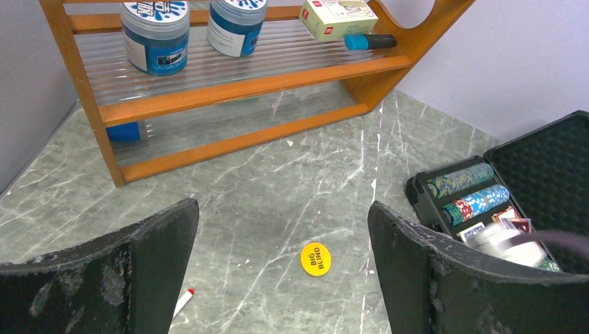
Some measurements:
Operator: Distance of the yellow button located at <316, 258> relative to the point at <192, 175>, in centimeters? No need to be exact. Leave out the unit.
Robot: 23
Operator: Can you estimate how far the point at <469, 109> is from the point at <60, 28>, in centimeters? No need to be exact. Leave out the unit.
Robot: 80
